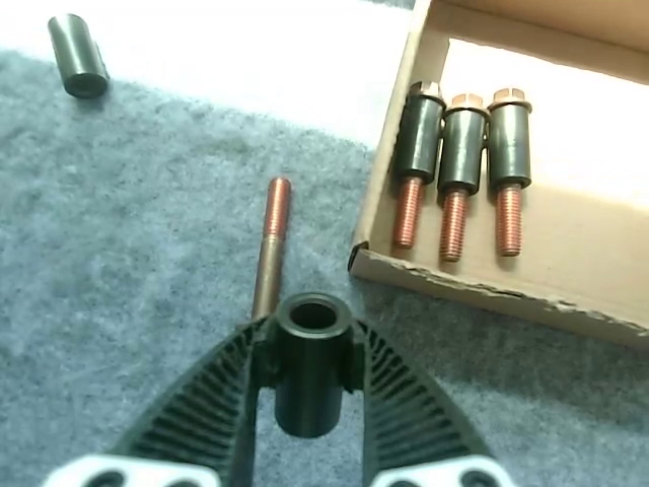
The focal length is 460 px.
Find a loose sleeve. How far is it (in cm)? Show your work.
Location: (78, 70)
Edges: (56, 62), (99, 50)
Size in the image = sqrt((99 - 56)^2 + (62 - 50)^2) = 45 px
Physical size: about 1.9 cm
Distance = focal length * physical size / size in the image = 460 * 1.9 / 45 = 19.4 cm
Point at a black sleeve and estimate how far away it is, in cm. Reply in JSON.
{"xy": [307, 398], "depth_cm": 11.9}
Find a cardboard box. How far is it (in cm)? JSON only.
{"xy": [456, 284], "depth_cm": 15.3}
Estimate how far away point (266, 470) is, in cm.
17.5
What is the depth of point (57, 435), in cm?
17.4
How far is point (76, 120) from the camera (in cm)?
20.9
